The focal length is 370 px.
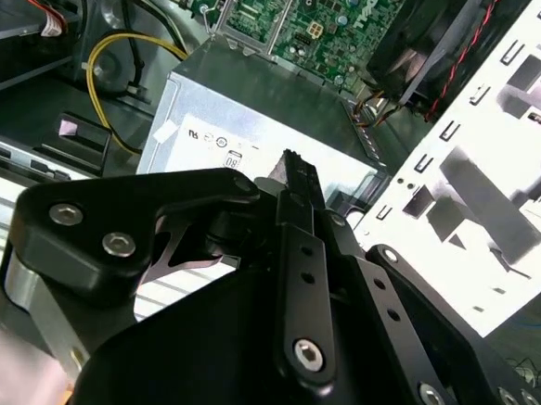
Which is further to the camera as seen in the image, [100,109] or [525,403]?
[100,109]

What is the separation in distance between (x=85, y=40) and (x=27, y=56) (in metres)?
0.07

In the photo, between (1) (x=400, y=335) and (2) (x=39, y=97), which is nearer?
(1) (x=400, y=335)

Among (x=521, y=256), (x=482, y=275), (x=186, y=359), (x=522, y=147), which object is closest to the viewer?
(x=186, y=359)

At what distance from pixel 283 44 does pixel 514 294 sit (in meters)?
0.45

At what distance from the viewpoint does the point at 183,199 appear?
98 millimetres

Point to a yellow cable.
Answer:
[125,35]

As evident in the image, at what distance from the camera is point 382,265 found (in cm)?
11.2

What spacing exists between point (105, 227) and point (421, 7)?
235mm

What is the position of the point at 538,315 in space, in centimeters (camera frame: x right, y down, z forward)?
(125.9, 53.2, 172.5)

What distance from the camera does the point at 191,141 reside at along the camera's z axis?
21.7 centimetres

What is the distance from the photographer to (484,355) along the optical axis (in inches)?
3.41

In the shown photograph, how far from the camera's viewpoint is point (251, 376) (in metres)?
0.07

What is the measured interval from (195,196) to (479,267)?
478mm

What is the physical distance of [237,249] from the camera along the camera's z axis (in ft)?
0.38

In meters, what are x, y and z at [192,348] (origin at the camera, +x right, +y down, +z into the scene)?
(-0.014, 0.026, 0.066)

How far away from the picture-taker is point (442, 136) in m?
0.20

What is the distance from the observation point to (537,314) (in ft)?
5.65
